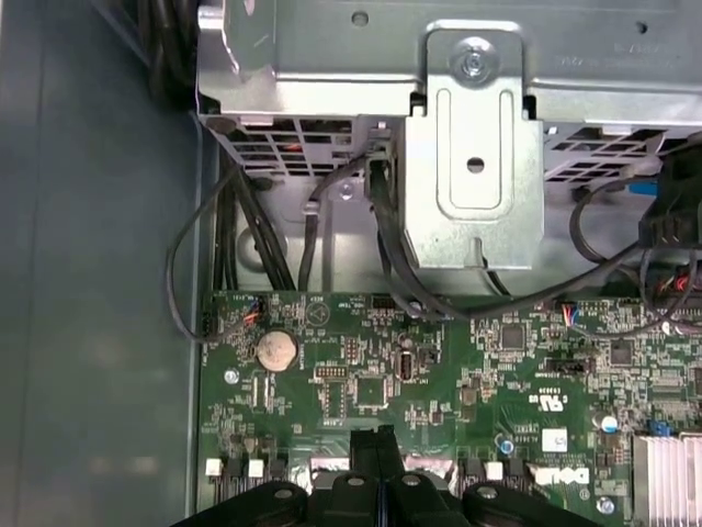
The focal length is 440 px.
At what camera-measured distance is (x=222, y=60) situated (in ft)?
0.498

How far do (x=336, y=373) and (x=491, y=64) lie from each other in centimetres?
15.7

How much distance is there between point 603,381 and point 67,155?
255 mm

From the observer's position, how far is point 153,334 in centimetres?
17.6

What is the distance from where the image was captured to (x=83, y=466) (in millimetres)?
130

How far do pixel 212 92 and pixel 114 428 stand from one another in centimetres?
12.1

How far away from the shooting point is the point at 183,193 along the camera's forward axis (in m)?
0.206

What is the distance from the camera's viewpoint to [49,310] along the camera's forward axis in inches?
4.52

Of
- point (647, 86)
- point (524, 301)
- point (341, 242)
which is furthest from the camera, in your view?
point (341, 242)

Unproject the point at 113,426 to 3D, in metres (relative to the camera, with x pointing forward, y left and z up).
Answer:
(0.146, 0.080, -0.054)

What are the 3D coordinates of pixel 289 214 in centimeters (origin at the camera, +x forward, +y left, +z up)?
(24.7, 3.4, 3.0)

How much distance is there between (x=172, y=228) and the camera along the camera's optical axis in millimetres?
194

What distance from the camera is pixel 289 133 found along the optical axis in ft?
0.567

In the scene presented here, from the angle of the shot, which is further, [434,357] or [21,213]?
[434,357]

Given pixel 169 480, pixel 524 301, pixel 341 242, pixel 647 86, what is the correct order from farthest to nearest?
pixel 341 242 → pixel 524 301 → pixel 169 480 → pixel 647 86

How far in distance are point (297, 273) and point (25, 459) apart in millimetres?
153

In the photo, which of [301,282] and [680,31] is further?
[301,282]

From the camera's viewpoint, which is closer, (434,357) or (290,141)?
(290,141)

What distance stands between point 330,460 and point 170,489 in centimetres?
7.7

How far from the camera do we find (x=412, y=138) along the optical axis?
0.150 meters

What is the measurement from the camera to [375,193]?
165mm

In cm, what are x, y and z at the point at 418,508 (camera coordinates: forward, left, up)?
(9.0, -1.5, -5.0)

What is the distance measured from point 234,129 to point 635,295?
22.2 centimetres
